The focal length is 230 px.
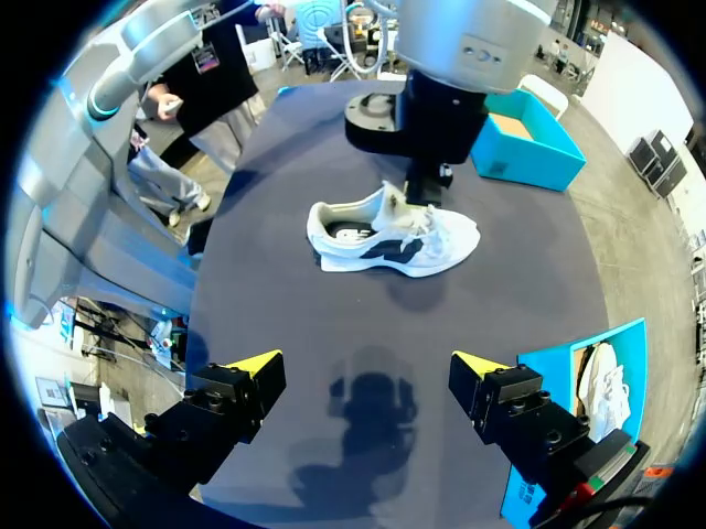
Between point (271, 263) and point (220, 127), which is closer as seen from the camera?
point (271, 263)

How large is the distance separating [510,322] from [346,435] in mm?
343

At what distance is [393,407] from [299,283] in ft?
0.865

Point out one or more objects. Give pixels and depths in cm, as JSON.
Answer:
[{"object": "shoe", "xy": [392, 238], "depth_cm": 33.1}]

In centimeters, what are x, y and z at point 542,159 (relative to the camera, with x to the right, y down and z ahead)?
(40.8, -26.2, 38.5)

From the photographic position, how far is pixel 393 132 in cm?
16.1

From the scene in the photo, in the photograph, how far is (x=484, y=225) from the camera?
434mm

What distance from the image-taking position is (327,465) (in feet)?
0.921

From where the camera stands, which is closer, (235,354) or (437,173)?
(437,173)

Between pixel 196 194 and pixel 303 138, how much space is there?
1502 millimetres

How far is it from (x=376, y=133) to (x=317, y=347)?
319 millimetres

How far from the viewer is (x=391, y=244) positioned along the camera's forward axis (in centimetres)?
33.9

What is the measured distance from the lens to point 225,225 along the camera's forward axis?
45.8cm

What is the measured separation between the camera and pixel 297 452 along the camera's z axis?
0.289 metres

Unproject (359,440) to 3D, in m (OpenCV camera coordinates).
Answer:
(-0.015, 0.271, 0.300)

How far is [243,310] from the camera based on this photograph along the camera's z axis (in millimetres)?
385

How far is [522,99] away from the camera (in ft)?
1.671

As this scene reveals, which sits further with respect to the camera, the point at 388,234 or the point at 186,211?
the point at 186,211
